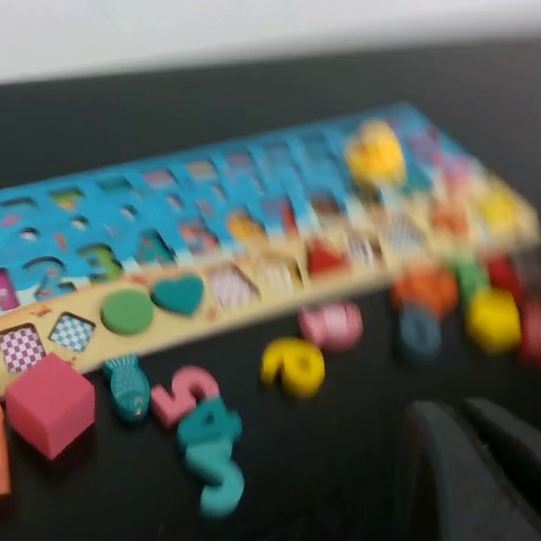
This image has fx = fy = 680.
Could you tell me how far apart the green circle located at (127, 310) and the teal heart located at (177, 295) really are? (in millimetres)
36
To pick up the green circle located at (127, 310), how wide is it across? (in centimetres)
3
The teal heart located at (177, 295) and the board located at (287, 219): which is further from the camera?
board
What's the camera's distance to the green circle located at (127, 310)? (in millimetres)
449
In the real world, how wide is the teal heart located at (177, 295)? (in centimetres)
3
